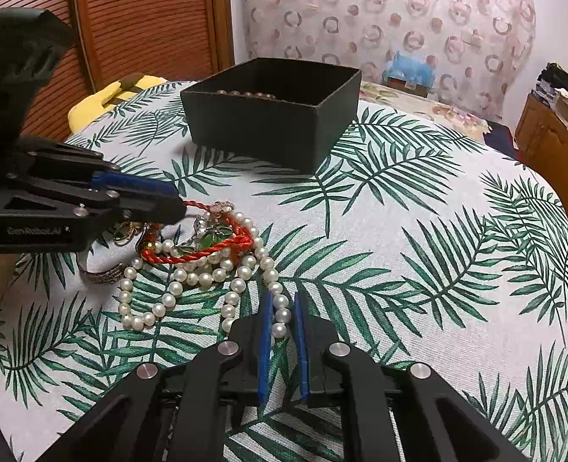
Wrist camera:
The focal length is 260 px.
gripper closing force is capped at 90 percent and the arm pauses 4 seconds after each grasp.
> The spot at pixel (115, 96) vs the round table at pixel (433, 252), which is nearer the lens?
round table
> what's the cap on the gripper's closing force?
90 percent
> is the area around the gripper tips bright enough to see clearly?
yes, it's well lit and the tips are easy to make out.
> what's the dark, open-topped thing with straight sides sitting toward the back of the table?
it's a black open box.
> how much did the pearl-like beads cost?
i can't tell the price of the beads from a photo.
